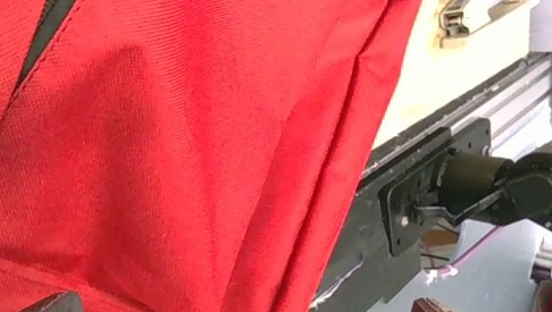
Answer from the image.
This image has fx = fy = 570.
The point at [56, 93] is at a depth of 20.1 centimeters.
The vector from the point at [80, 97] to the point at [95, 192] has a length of 3.9 centimeters.
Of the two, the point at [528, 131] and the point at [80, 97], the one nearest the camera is the point at [80, 97].
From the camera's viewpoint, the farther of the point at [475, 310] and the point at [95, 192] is the point at [475, 310].
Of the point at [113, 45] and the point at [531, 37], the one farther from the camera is the point at [531, 37].
